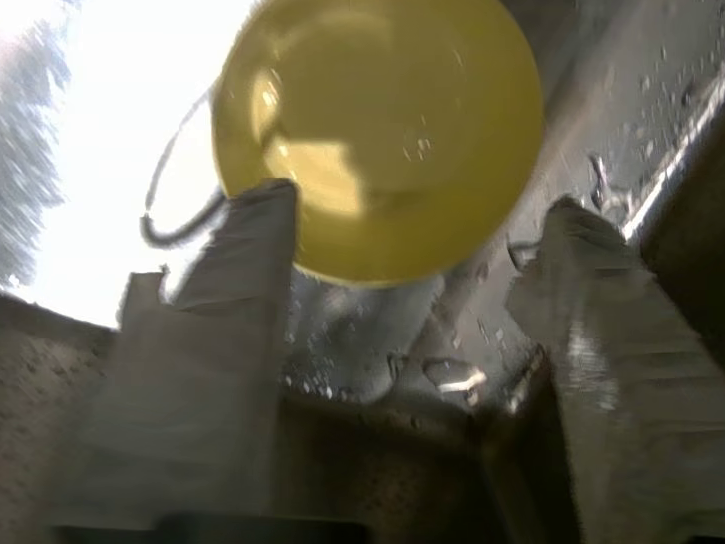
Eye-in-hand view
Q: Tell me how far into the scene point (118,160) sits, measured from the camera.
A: The camera is 26.3 centimetres from point (118,160).
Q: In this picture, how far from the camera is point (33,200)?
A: Roughly 26.4 centimetres from the viewpoint.
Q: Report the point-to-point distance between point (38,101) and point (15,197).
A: Around 4.2 centimetres, point to point.
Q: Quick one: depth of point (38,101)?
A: The depth is 25.1 centimetres.
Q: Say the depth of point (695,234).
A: Estimated at 27.3 centimetres.
